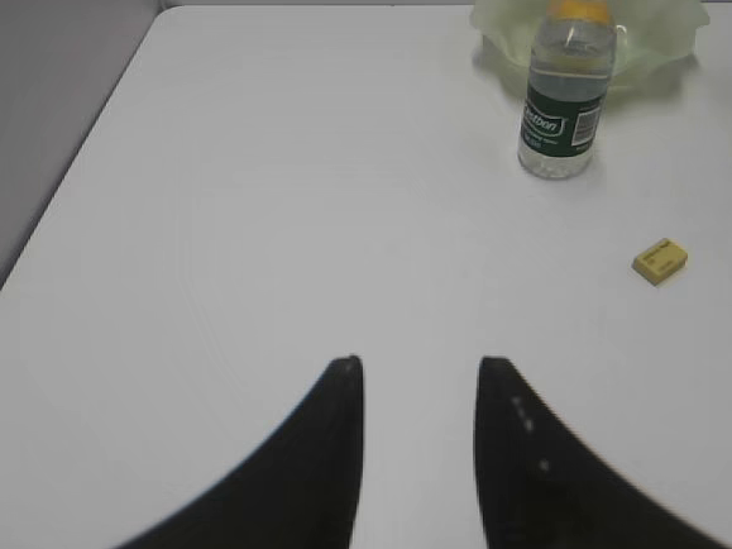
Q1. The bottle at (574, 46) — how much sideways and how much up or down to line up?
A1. right: 11.0 cm; up: 4.1 cm

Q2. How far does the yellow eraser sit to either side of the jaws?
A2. right: 17.5 cm

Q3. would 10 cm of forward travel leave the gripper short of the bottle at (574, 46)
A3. yes

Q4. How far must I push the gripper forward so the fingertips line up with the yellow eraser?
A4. approximately 29.7 cm

